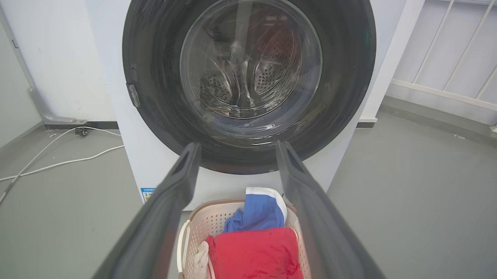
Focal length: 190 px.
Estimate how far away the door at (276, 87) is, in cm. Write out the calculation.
Real span ~ 48.5 cm
Endpoints: (127, 87), (366, 87)
Span in the image = 366 - 127 = 239 px
Distance from the camera = focal length * real span / span in the image = 190 * 48.5 / 239 = 38.6 cm
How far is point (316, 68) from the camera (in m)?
0.419
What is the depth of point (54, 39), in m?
0.818
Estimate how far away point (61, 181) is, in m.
0.743
